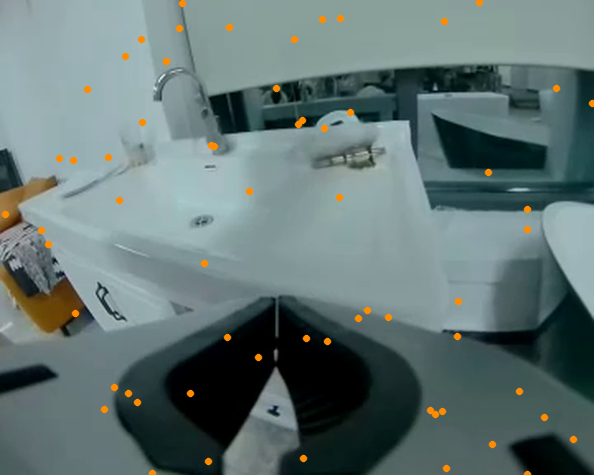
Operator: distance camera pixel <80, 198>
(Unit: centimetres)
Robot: The scene depth at pixel <80, 198> is 57.8 centimeters.
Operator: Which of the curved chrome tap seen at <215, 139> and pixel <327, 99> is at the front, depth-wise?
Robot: Between the curved chrome tap seen at <215, 139> and pixel <327, 99>, the one more in the foreground is the curved chrome tap seen at <215, 139>.
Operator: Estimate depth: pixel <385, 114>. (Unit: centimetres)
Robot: From where the picture was taken, pixel <385, 114> is about 115.1 centimeters away.
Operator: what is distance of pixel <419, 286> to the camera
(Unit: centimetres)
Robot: From the look of it, pixel <419, 286> is 19.4 centimeters from the camera.
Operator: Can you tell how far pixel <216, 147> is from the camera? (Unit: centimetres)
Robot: From the lens, pixel <216, 147> is about 62.7 centimeters away.
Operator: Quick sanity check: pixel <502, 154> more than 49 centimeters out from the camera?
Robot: yes
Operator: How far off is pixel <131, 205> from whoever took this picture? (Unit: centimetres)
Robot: Looking through the camera, pixel <131, 205> is about 61.4 centimeters away.
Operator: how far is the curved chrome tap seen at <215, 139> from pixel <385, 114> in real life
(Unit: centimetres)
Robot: Pixel <385, 114> and the curved chrome tap seen at <215, 139> are 96.0 centimeters apart.
